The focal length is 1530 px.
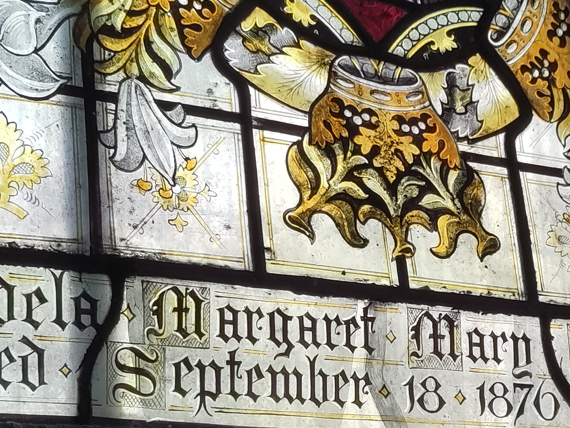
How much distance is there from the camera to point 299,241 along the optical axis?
2.51m

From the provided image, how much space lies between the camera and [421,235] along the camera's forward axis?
104 inches

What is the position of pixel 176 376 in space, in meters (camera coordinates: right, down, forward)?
(-0.16, 0.24, 2.31)

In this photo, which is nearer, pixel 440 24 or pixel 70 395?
pixel 70 395

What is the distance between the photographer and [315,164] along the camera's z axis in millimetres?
2593

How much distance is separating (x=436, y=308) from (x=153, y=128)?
566mm

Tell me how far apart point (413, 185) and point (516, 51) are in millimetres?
405

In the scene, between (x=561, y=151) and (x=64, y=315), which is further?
(x=561, y=151)

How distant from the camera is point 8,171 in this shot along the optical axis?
2.31 m

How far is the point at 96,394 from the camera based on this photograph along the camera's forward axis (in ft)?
7.37

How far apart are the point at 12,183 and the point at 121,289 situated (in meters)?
0.22

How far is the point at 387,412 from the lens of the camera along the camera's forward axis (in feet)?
8.06

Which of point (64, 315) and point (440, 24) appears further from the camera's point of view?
point (440, 24)

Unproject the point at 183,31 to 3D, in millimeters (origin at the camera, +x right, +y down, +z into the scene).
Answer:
(-168, -303, 2544)

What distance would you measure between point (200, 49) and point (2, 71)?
348mm

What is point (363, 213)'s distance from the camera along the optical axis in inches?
102

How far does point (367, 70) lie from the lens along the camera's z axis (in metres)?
2.72

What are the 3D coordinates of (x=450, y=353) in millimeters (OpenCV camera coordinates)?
(277, 233, 2562)

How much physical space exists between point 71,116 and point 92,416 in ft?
1.55

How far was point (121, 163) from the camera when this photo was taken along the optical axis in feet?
7.88

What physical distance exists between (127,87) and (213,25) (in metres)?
0.21
